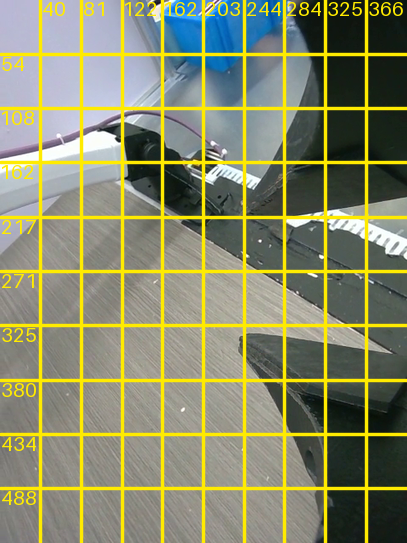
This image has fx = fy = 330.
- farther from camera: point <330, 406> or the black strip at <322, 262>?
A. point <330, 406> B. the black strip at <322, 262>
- B
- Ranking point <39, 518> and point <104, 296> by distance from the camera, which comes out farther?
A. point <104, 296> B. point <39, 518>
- A
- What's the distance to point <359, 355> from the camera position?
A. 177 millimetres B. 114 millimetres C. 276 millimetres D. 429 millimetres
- B
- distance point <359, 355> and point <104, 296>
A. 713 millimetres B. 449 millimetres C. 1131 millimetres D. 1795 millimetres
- B
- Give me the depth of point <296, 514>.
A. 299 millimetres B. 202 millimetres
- A
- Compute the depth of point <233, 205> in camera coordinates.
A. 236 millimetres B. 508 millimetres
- B
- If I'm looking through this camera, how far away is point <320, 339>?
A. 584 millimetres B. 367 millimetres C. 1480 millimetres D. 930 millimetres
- B
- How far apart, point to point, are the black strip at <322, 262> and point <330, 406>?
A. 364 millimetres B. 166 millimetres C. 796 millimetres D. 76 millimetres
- A
